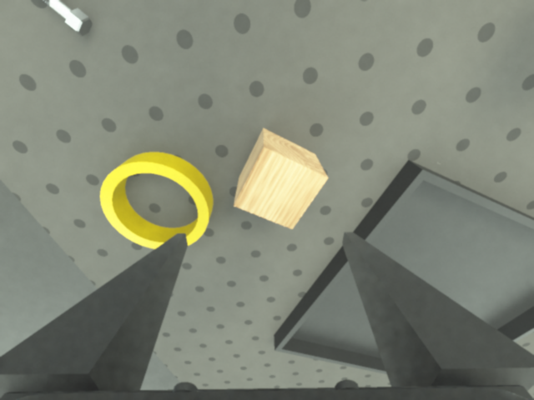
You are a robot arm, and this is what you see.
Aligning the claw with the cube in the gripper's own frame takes 10 millimetres right and 9 millimetres up.
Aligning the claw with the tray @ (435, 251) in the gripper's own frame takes 198 millimetres right and 106 millimetres down.
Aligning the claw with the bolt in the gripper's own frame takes 124 millimetres left and 109 millimetres up.
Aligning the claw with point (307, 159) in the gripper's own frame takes 34 millimetres right and 17 millimetres up.
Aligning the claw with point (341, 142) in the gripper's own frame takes 69 millimetres right and 23 millimetres up.
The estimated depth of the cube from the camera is 172 millimetres.
